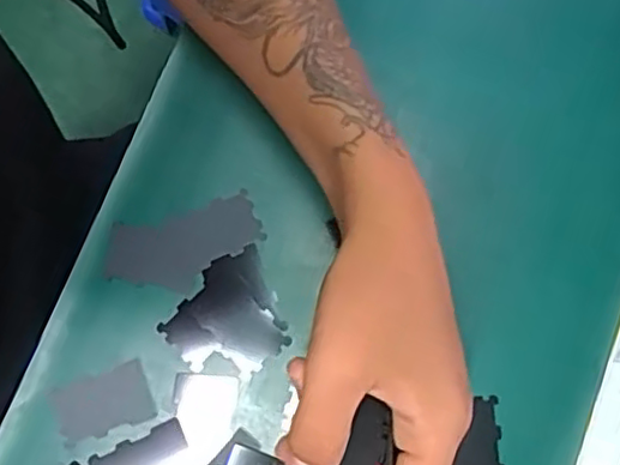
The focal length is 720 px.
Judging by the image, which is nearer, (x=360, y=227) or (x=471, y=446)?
(x=360, y=227)

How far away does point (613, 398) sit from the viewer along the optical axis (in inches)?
15.80

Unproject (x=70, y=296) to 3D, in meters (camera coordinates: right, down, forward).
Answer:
(-0.136, 0.036, 0.415)

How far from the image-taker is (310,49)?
0.342 meters

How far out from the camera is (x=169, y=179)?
419 millimetres

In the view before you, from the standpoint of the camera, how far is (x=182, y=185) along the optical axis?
42.0 centimetres

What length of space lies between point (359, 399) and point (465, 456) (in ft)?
0.392

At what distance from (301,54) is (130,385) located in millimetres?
205

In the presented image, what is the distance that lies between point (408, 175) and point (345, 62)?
6.4cm

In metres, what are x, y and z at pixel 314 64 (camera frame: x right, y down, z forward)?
(0.002, -0.080, 0.340)

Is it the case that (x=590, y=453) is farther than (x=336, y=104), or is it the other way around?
(x=590, y=453)

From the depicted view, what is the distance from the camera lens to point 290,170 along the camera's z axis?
41.6cm

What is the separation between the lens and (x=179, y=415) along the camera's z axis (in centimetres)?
40.4

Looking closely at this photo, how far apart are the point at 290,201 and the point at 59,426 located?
0.580 feet

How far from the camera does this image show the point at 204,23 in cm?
38.4

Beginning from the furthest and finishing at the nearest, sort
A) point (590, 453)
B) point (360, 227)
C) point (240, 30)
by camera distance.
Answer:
point (590, 453) > point (240, 30) > point (360, 227)

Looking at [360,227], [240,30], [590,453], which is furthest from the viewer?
[590,453]

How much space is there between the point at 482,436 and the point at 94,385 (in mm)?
216

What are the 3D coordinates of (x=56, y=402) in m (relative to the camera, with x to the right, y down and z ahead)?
(-0.139, 0.093, 0.406)

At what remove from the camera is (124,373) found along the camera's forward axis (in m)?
0.408

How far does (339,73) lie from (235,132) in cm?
9.8

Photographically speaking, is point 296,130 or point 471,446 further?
point 471,446

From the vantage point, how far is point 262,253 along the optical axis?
41.5 centimetres
